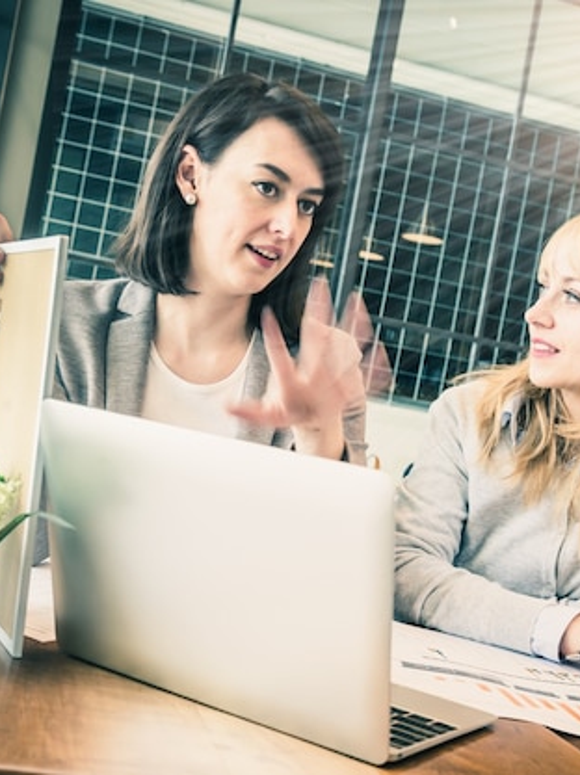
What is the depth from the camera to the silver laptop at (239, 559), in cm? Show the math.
Edge pixels: (55, 622), (493, 719)
True size parallel to the image plane ≈ 34.6 cm
Size in the image = √((493 - 55)² + (719 - 622)²) = 449 px
Focal length ≈ 1050 px
Depth = focal length · true size / size in the image = 1050 · 34.6 / 449 = 80.9 cm
